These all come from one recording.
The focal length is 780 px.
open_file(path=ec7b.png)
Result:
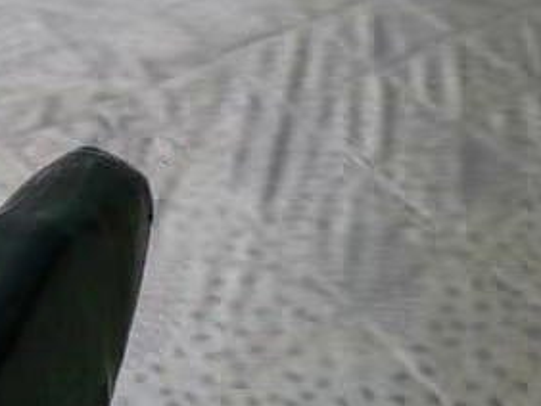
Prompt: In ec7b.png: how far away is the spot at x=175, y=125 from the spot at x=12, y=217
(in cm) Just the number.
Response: 56.7

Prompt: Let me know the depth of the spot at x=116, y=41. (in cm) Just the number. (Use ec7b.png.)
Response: 72.6

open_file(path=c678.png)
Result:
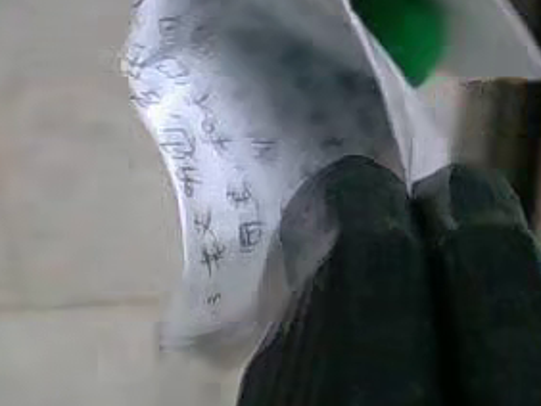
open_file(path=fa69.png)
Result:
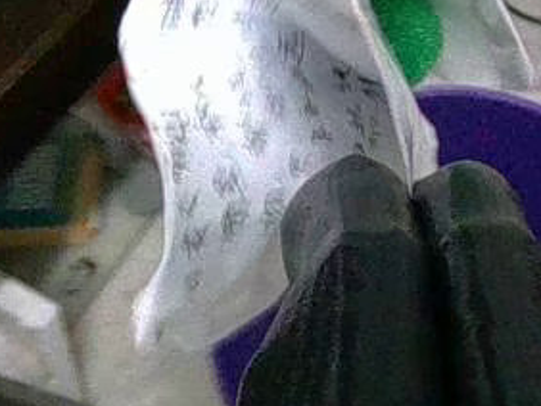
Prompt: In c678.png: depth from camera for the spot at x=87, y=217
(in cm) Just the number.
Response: 81.9

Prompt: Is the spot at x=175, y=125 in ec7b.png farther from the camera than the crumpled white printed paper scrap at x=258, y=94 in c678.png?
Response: Yes

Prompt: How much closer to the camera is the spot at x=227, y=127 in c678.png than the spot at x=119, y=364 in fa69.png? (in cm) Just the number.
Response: 66.2

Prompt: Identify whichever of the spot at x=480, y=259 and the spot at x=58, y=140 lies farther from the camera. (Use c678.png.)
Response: spot at x=58, y=140

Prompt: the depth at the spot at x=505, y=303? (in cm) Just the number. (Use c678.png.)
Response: 6.3

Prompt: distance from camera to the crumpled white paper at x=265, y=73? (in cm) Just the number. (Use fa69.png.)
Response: 13.1

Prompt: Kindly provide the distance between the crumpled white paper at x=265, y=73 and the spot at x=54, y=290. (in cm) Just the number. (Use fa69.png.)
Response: 74.0

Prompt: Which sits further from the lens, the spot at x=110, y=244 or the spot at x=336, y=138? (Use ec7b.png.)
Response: spot at x=336, y=138

